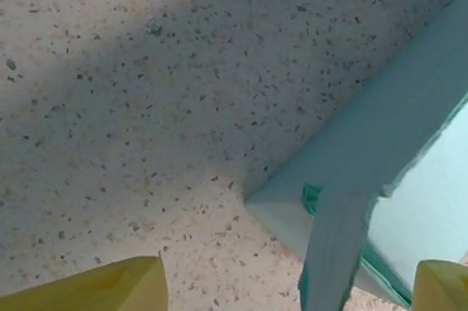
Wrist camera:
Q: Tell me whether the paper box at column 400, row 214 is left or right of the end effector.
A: right
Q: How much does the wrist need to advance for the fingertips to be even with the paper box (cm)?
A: 4
